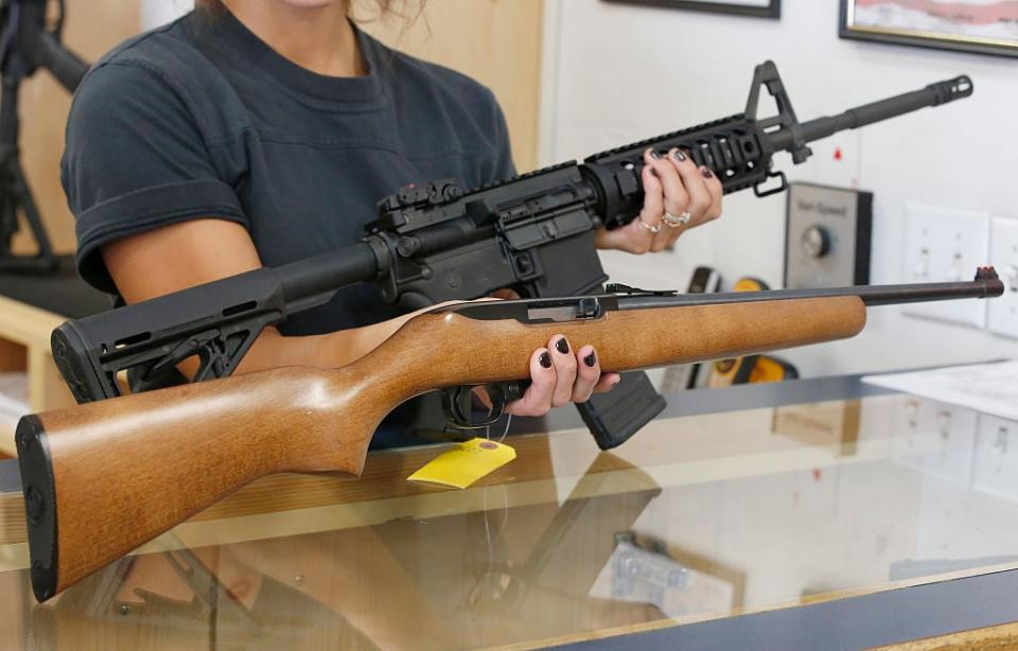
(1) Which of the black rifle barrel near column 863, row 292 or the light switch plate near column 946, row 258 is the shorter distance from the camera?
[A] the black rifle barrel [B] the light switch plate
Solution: A
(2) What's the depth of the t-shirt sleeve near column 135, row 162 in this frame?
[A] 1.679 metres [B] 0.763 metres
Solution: A
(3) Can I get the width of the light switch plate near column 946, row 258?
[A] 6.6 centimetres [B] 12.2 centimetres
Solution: B
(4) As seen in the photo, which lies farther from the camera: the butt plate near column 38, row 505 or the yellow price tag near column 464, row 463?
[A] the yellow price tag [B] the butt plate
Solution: A
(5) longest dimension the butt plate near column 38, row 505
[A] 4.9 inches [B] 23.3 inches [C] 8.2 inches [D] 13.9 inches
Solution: A
